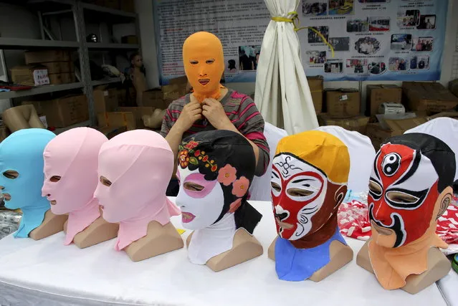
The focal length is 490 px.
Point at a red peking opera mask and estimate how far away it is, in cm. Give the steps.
Location: (402, 193)
Edge pixels: (401, 145), (404, 244)
Size in the image = √((404 - 401)² + (244 - 145)²) = 99 px
Physical size ≈ 23.6 cm
Distance from the camera = focal length × physical size / size in the image = 490 × 23.6 / 99 = 116.8 cm
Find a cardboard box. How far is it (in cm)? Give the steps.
Location: (63, 110)
Edge pixels: (22, 103), (88, 110)
Size in the image = √((88 - 22)² + (110 - 103)²) = 66 px
Physical size ≈ 42.2 cm
Distance from the camera = focal length × physical size / size in the image = 490 × 42.2 / 66 = 313.3 cm
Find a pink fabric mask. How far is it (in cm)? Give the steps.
Location: (135, 183)
Edge pixels: (132, 241), (137, 130)
Size in the image = √((137 - 132)² + (241 - 130)²) = 111 px
Physical size ≈ 31.2 cm
Distance from the camera = focal length × physical size / size in the image = 490 × 31.2 / 111 = 137.7 cm
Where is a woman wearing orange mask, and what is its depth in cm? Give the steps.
Location: (212, 102)
Edge pixels: (183, 44), (256, 175)
Size in the image = √((256 - 183)² + (175 - 44)²) = 150 px
Physical size ≈ 50.6 cm
Distance from the camera = focal length × physical size / size in the image = 490 × 50.6 / 150 = 165.3 cm
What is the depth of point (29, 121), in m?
2.634
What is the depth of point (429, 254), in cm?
124.4
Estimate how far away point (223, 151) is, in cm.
127.0
